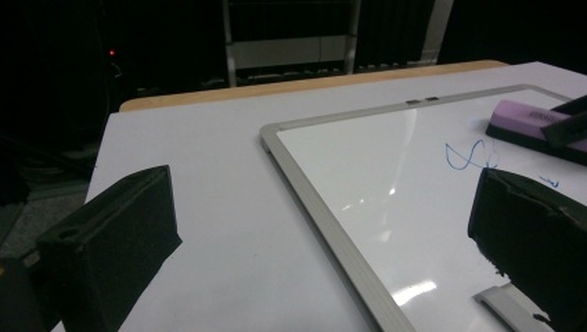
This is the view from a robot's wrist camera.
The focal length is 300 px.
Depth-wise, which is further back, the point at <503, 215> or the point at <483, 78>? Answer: point at <483, 78>
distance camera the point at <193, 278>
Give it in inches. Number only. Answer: 7.5
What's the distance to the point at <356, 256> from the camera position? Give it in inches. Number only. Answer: 7.7
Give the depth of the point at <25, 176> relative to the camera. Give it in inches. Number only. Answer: 51.8
